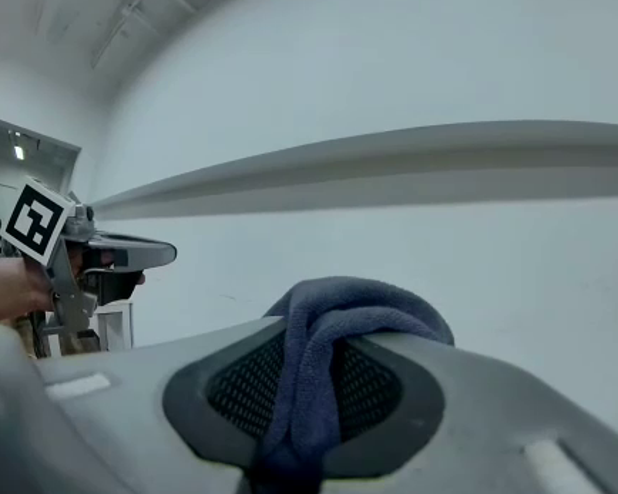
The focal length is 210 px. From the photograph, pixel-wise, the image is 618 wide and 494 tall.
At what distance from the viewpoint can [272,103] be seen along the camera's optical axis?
1.914 feet

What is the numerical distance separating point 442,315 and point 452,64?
0.659 meters

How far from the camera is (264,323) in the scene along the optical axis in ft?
0.324

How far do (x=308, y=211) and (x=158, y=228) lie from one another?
918 millimetres

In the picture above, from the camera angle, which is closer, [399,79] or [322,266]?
[399,79]

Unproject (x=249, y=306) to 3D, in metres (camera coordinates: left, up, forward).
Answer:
(0.215, -0.221, 0.777)

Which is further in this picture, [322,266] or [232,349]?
[322,266]

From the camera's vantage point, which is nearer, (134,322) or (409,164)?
(409,164)

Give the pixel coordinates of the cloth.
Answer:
(319, 352)

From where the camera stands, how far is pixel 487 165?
0.459 metres

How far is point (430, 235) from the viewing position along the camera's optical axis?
20.96 inches

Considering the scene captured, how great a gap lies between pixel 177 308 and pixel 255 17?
1479 millimetres

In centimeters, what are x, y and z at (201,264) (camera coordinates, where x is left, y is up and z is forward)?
(46.7, -8.3, 89.4)

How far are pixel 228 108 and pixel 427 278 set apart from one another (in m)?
0.870

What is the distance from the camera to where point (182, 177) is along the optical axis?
0.797m

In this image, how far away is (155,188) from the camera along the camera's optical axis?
95.8cm

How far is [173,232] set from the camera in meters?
0.997

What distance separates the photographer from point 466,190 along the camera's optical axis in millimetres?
488
